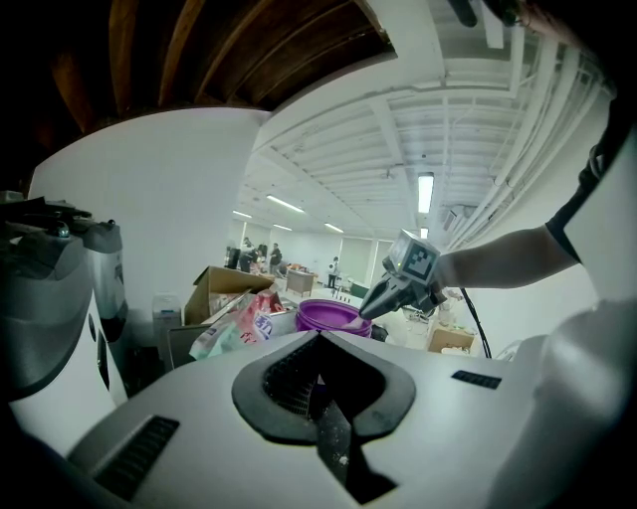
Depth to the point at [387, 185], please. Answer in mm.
about 2450 mm
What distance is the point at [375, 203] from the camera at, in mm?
about 3301 mm
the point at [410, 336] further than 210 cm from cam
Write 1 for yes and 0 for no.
1
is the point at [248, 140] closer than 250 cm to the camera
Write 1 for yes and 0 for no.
1
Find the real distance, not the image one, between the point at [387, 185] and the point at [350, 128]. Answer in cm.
about 139.1 cm
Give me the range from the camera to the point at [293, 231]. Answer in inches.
about 206.7 in
